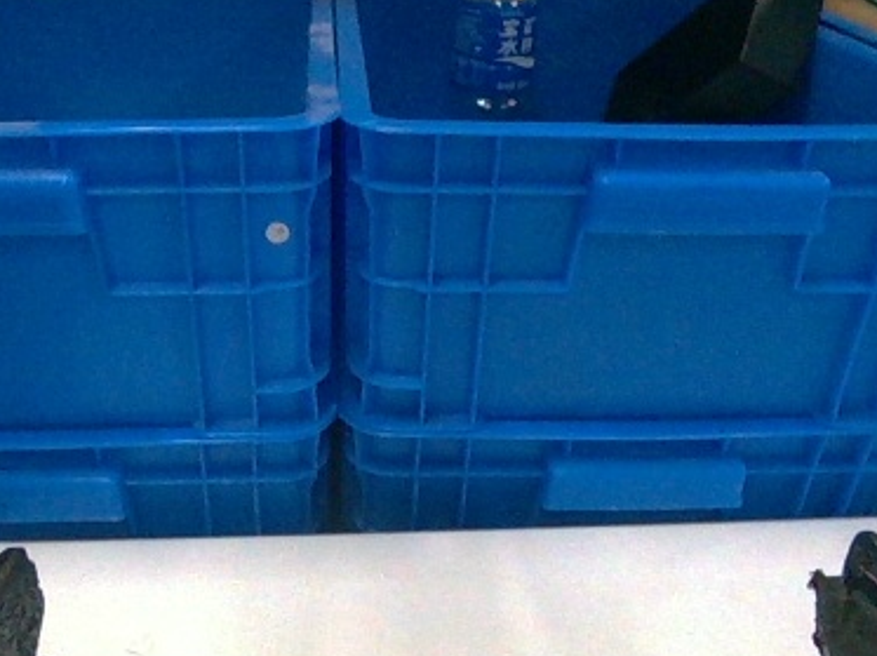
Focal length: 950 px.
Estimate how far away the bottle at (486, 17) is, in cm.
69.7
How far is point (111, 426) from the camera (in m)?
0.466
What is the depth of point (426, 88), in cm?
77.3
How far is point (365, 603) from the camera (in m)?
0.450
